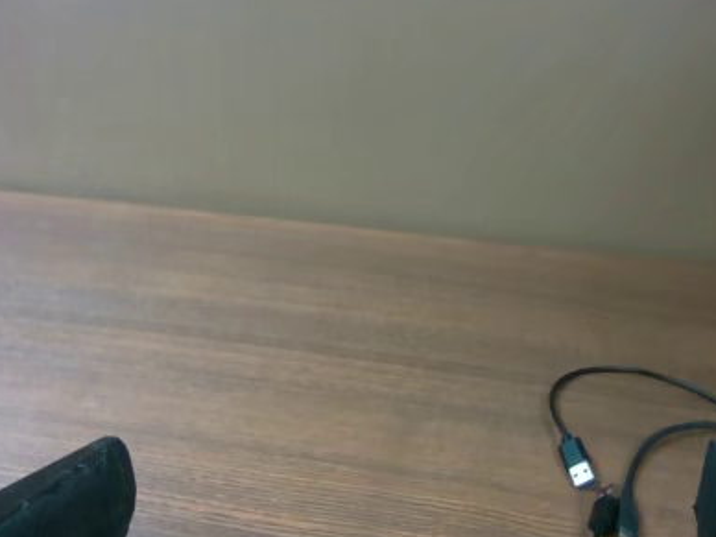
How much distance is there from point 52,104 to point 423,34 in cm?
40.4

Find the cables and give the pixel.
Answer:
(672, 429)

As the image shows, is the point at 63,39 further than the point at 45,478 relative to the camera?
Yes

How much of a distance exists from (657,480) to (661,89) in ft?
1.23

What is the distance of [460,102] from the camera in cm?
57.9

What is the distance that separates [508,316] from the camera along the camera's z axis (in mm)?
490

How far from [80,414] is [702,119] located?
0.57 m

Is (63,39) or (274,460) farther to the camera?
(63,39)

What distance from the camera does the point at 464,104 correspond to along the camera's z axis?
22.81 inches

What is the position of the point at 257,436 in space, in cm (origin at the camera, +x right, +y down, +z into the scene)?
(-5.8, 10.0, 37.0)

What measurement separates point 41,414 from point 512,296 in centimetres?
36.0

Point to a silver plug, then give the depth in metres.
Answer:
(578, 467), 0.335 metres

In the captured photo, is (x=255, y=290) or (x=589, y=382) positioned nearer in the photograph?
(x=589, y=382)

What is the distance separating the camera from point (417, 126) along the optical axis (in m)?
0.60

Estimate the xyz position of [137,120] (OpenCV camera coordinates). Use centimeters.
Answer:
(-23.0, -15.7, 65.9)

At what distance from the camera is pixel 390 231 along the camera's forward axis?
2.162 feet

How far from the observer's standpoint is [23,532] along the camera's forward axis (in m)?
0.07

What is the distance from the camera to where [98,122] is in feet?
2.20

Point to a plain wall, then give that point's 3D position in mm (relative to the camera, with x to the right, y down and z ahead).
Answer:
(397, 50), at (40, -210, 569)

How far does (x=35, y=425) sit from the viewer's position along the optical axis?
1.241ft
